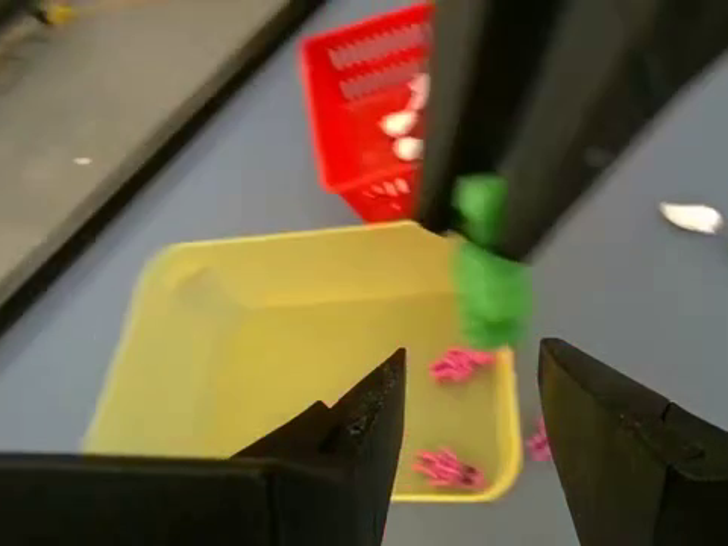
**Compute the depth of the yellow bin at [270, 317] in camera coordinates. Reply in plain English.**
The range from the camera to the yellow bin at [270, 317] is 0.305 m.

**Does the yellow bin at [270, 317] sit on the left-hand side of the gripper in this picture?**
yes

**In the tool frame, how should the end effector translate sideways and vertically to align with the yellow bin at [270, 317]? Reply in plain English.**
In the gripper's own frame, pointing the fingers straight at the yellow bin at [270, 317] calls for a shift of 0.101 m left and 0.072 m down.

